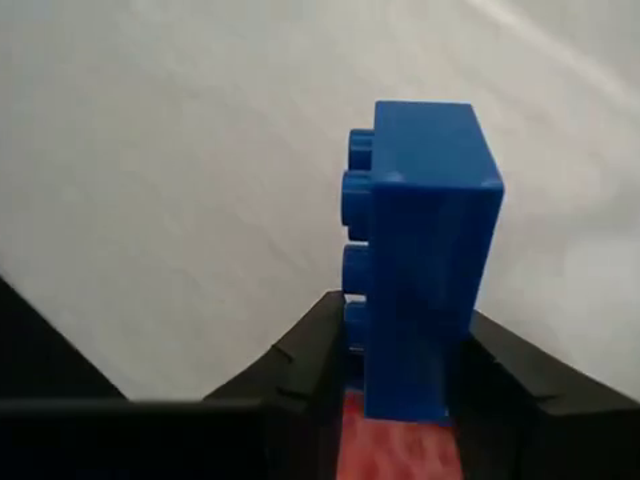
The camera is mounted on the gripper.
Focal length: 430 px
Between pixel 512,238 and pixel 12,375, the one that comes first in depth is pixel 512,238.
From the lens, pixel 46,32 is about 28 centimeters away.
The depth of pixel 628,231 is 19 centimeters.
